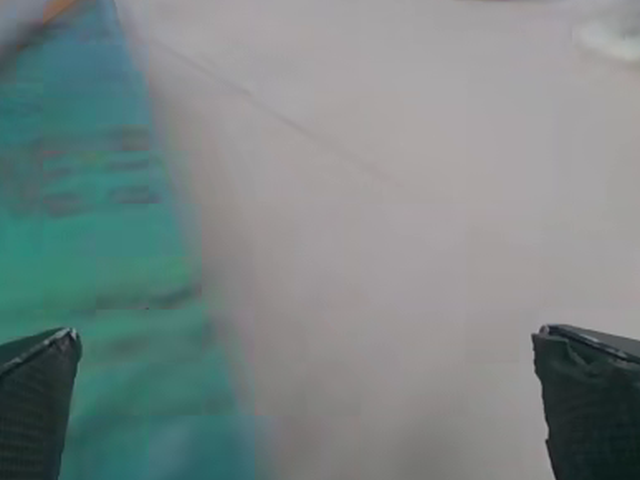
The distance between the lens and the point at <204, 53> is 32.1 centimetres.
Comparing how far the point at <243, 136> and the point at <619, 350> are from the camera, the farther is the point at <243, 136>.
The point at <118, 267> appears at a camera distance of 15.9 centimetres.
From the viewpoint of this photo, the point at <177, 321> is 14.6 centimetres away.
